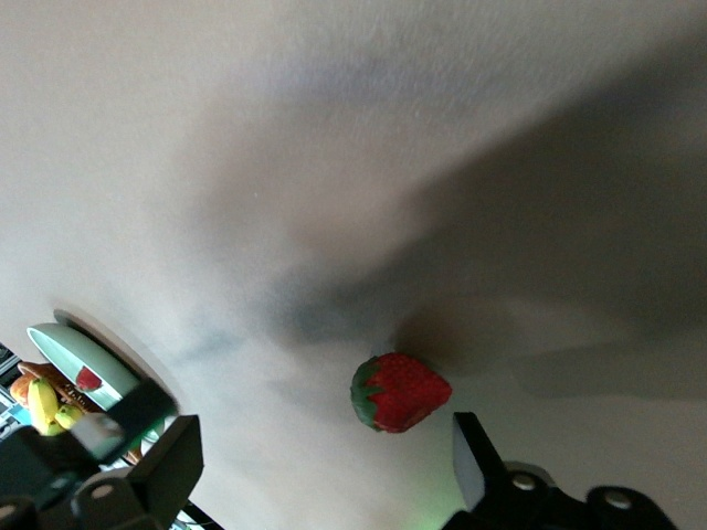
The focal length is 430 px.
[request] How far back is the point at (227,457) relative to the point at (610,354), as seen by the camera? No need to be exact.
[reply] 15 inches
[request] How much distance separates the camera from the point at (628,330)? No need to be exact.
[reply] 5 inches
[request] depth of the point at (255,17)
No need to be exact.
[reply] 5 inches
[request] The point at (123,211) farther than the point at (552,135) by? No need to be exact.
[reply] 6 inches
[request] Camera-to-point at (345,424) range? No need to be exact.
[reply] 10 inches
